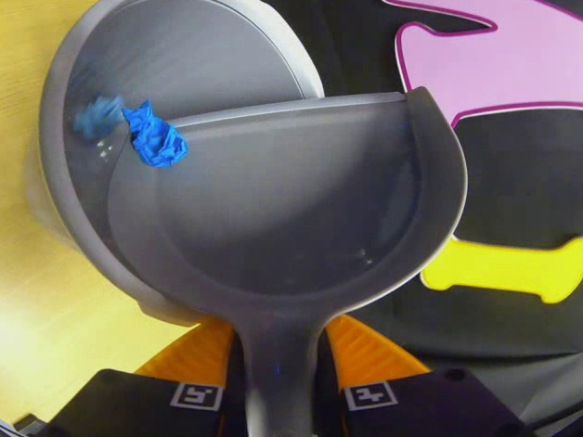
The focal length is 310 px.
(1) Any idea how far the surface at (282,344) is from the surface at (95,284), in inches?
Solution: 11.3 in
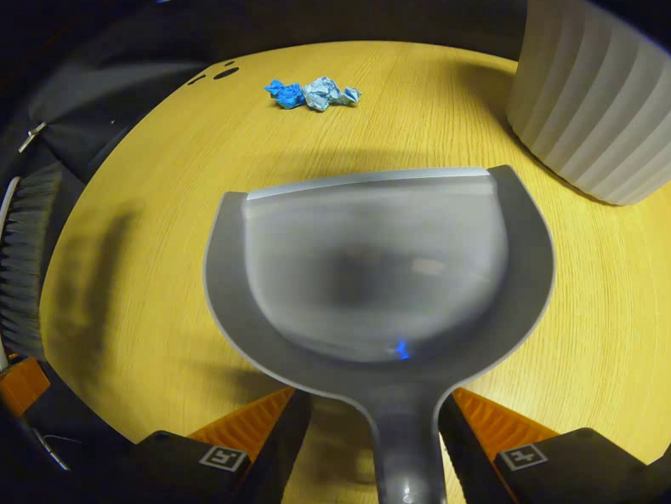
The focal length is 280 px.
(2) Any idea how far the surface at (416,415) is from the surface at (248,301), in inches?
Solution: 4.6 in
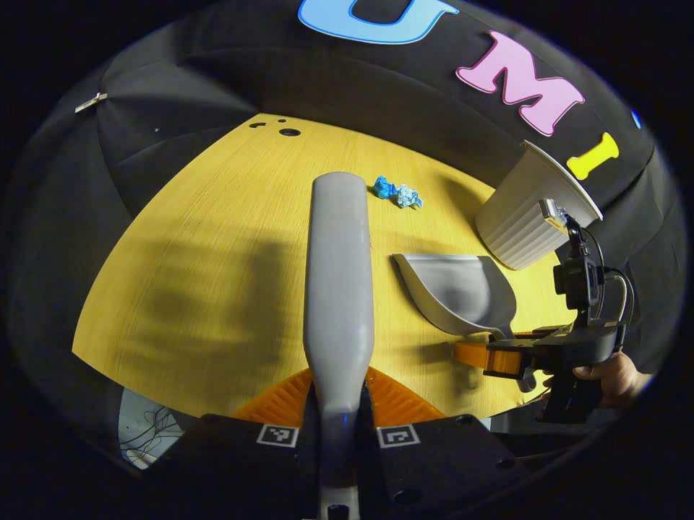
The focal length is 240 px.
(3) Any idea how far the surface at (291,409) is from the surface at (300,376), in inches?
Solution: 1.4 in
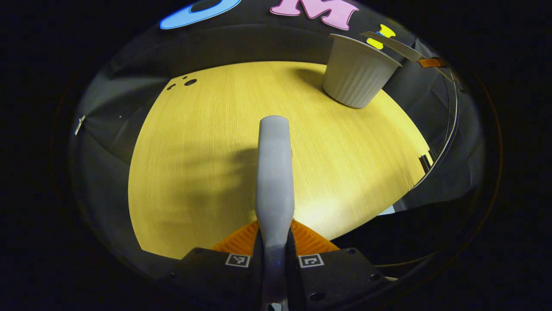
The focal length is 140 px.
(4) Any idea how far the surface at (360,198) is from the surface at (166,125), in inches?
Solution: 20.7 in
